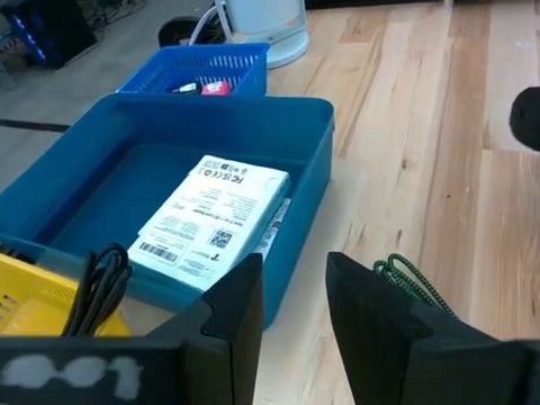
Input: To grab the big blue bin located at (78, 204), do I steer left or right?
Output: left
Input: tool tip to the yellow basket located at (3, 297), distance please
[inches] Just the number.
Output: 11.8
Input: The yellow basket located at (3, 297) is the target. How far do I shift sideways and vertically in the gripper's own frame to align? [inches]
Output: 8.9 left and 4.6 down
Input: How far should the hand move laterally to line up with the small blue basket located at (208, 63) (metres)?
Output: 0.079 left
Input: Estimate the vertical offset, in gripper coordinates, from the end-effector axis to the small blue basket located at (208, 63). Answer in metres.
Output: 0.067 up
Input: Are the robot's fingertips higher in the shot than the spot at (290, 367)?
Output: yes
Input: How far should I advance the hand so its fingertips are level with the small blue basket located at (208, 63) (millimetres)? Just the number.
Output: 375
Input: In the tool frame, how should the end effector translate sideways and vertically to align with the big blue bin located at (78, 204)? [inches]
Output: 7.8 left and 2.7 down
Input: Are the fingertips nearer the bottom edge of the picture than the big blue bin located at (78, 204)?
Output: yes
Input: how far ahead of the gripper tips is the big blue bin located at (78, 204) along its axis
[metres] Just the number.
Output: 0.247
